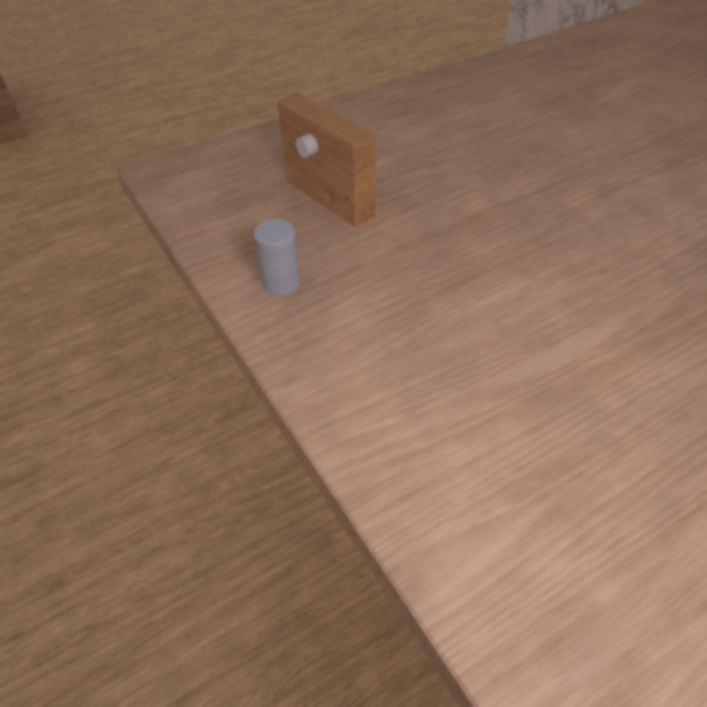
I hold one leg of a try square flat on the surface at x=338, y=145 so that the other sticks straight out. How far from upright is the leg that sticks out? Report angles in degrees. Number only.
89

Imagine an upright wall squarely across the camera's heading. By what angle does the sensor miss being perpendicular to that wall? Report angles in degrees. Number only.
41

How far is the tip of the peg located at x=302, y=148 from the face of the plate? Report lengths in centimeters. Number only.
1.1

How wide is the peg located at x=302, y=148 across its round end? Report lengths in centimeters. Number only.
1.7

